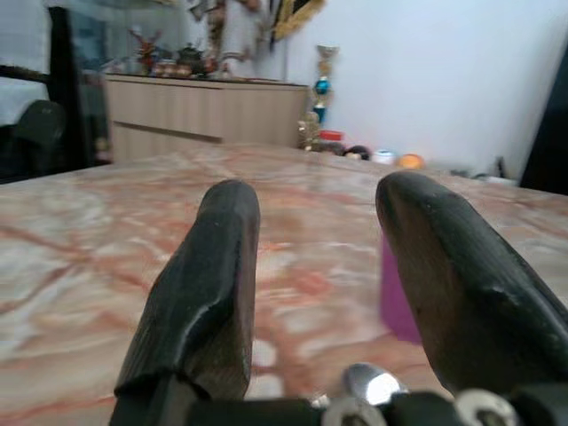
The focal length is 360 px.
Input: For the surface at column 452, row 206 and the surface at column 277, row 172, which is farther from the camera? Return JSON.
Output: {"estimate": "surface at column 277, row 172"}
Input: How far back from the lens is the surface at column 129, row 317? Report lengths in cm. Round it. Return JSON.
Output: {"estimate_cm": 29}
Input: Tell me how far into the scene the surface at column 361, row 368 sits, measured from the camera. Report lengths in cm. Round it. Return JSON.
Output: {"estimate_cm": 22}
Input: The surface at column 322, row 200 and the surface at column 345, row 258: which is further from the camera? Return JSON.
Output: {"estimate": "surface at column 322, row 200"}
